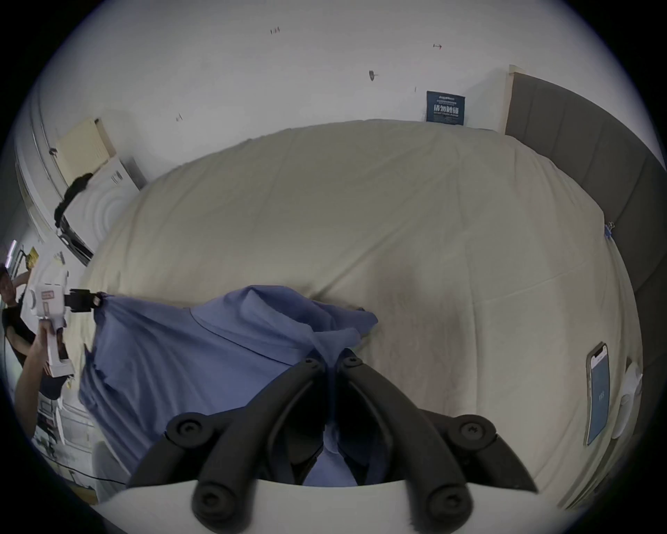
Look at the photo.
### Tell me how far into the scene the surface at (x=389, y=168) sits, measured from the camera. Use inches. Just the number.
13.3

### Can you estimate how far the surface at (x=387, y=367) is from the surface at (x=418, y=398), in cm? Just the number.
4.1

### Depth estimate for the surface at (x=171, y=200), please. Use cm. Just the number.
48.1

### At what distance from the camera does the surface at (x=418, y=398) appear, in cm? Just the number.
13.8

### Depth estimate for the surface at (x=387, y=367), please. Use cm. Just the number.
15.9

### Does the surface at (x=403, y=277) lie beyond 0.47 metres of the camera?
no

